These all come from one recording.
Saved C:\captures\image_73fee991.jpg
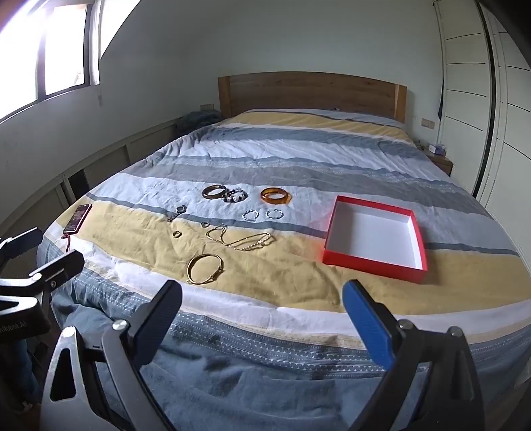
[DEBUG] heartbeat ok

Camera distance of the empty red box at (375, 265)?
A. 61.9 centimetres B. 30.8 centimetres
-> B
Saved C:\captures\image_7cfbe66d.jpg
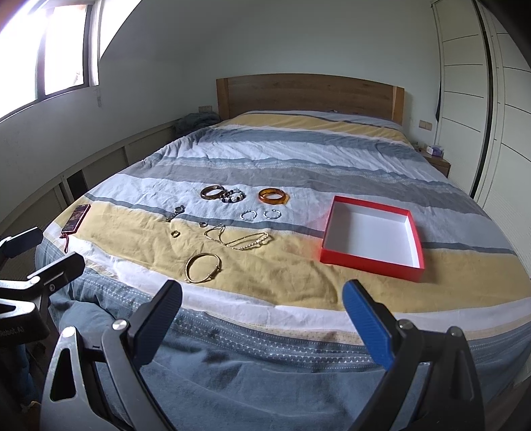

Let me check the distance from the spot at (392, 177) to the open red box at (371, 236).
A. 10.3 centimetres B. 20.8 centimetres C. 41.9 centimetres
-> C
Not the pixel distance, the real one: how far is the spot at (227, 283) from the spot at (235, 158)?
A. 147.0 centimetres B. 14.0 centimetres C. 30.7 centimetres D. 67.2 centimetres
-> D
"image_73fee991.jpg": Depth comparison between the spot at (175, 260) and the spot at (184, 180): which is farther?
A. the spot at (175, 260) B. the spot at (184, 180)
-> B
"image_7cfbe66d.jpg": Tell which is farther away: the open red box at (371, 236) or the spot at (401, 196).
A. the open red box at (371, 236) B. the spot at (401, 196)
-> B
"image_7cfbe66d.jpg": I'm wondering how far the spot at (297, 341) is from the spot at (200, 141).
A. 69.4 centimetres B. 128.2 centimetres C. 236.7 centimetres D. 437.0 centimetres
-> B
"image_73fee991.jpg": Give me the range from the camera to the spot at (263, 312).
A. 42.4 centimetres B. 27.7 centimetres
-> B
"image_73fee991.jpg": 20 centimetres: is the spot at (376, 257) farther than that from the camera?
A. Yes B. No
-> A
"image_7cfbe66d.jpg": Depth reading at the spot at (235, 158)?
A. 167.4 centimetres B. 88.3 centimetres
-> B
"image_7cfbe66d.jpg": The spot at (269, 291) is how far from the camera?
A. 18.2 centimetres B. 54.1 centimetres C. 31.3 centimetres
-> C
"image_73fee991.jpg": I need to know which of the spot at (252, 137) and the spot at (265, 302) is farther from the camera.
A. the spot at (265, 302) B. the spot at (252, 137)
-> B
